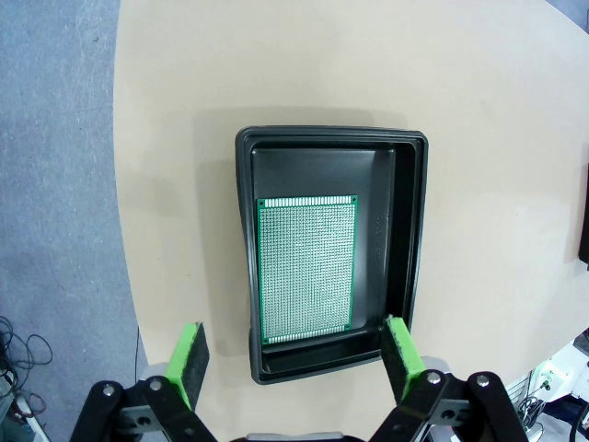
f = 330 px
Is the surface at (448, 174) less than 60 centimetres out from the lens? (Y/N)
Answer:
Y.
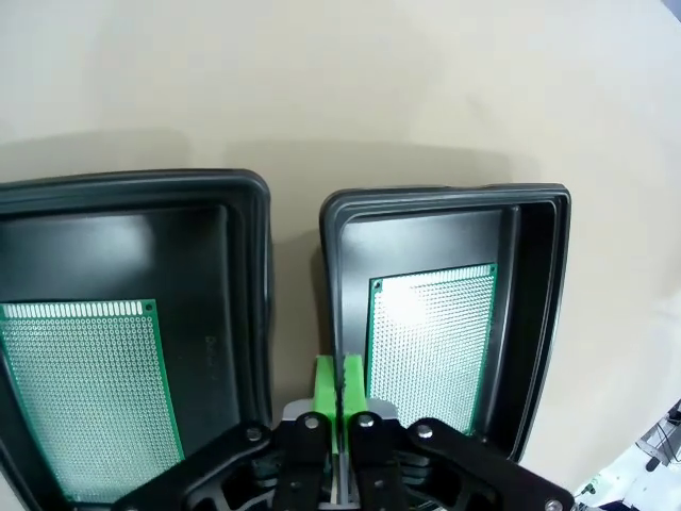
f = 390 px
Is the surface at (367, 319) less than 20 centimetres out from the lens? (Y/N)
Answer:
Y.
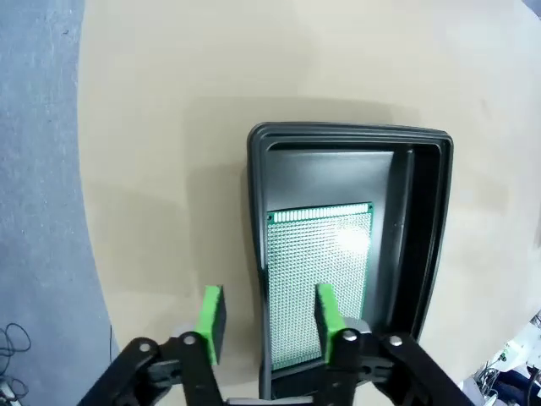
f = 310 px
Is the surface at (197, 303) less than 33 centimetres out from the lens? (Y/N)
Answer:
Y.
